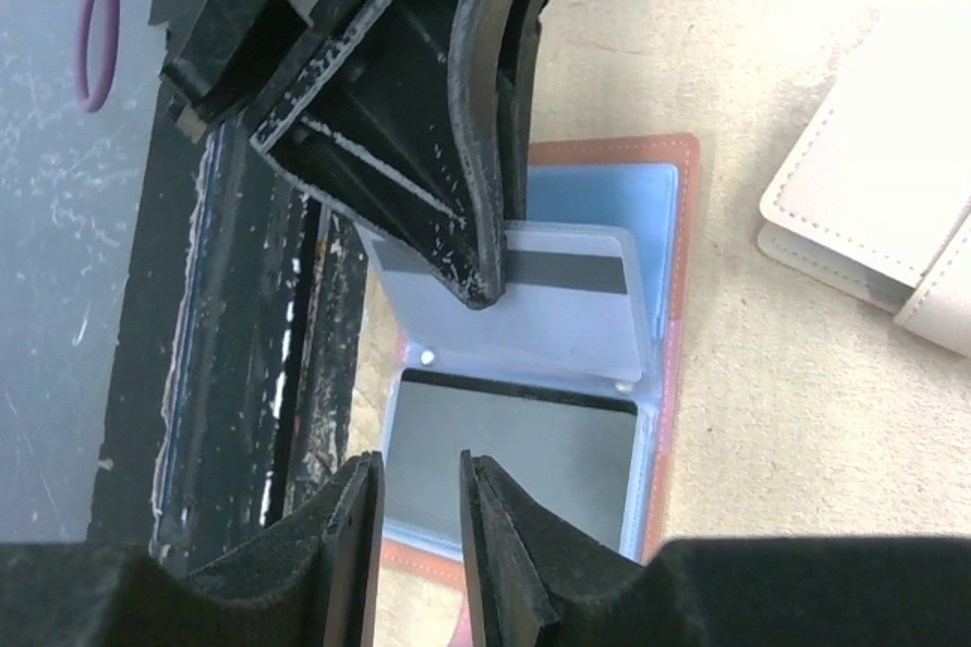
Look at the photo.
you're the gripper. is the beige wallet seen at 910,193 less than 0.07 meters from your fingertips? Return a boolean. False
